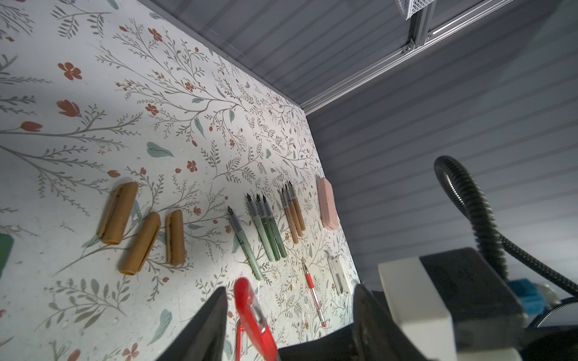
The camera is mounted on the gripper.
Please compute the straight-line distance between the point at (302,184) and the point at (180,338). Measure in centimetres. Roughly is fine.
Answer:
53 cm or so.
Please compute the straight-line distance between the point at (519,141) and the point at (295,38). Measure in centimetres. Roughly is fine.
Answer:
72 cm or so.
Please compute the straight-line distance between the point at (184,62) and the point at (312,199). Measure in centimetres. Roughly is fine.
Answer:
45 cm or so.
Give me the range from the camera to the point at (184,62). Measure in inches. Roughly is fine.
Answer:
About 13 in.
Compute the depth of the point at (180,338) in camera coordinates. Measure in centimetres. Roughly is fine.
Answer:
Roughly 7 cm from the viewpoint.
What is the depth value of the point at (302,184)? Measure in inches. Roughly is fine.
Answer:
The point at (302,184) sits about 23 in away.
